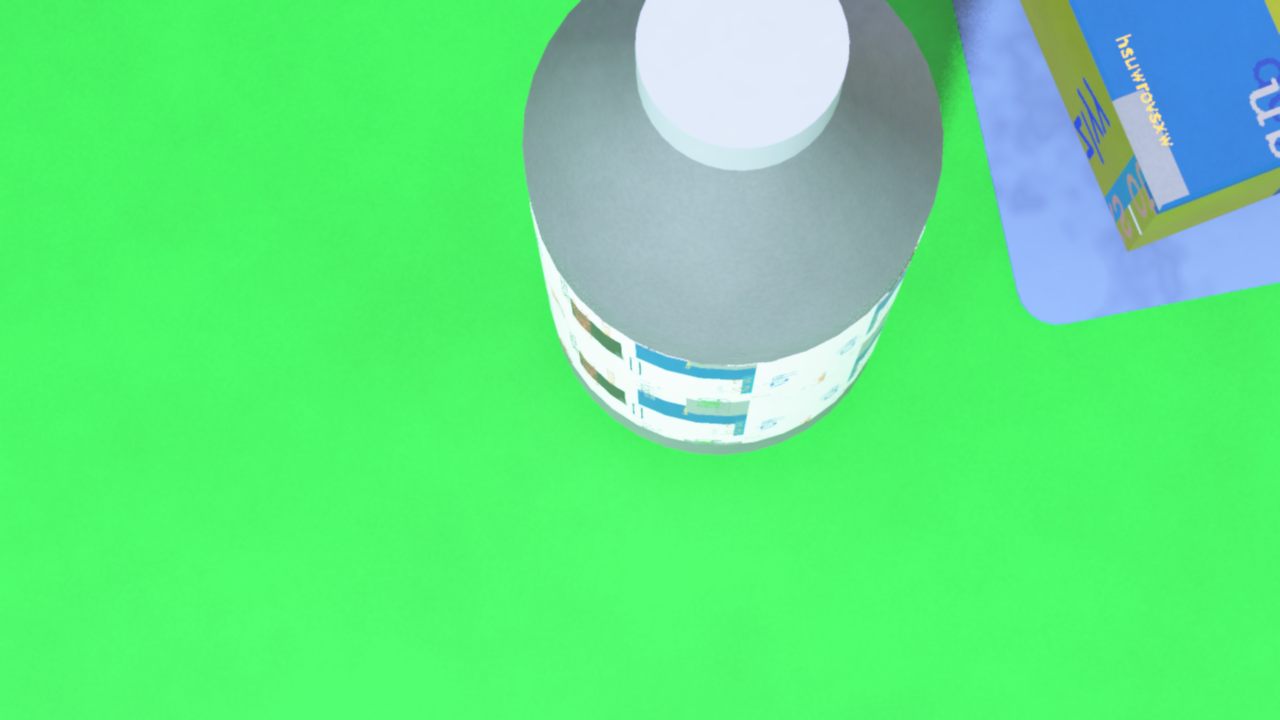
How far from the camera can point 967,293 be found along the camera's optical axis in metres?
0.58

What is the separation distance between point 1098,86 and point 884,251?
11.9cm

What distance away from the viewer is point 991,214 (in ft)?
1.90

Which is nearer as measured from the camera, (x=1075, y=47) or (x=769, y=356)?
(x=769, y=356)

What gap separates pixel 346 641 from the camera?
565mm

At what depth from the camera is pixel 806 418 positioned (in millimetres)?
552

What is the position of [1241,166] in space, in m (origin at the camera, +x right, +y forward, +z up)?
(0.113, 0.539, 0.036)

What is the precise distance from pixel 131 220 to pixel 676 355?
0.16 meters

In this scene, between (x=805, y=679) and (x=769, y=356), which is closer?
(x=769, y=356)

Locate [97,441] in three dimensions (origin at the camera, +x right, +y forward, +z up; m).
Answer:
(-0.108, 0.572, -0.016)

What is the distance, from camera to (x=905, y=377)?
573mm

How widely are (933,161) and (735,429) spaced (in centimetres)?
10.1

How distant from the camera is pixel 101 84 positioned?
1.919 feet

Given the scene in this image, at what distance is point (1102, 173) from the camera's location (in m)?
0.57

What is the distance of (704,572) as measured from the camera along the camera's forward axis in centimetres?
56.7

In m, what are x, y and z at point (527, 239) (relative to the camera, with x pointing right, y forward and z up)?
(-0.023, 0.579, 0.024)

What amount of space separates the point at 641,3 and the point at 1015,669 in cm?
18.6

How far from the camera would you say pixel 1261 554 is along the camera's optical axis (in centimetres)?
56.7

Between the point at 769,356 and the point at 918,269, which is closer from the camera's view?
the point at 769,356

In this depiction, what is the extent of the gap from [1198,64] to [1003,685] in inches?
4.97

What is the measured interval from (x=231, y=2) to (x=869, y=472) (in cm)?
16.2
